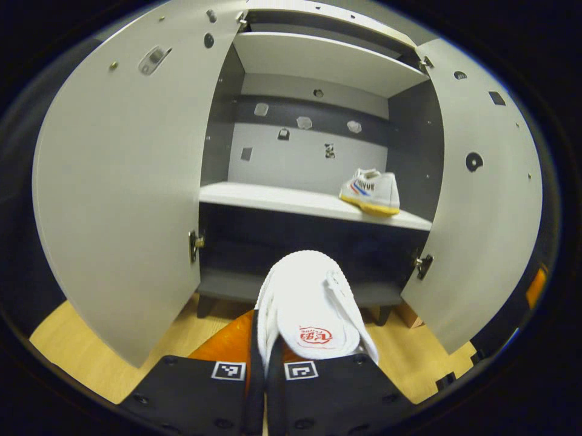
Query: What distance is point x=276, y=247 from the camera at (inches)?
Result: 22.5 inches
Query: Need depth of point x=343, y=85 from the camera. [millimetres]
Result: 482 millimetres
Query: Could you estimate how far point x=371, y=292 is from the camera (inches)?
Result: 15.6 inches
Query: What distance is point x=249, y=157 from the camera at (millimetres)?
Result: 554 millimetres
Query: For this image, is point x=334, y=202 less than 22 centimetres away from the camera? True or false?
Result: false
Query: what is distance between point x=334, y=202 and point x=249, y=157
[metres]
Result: 0.316 metres
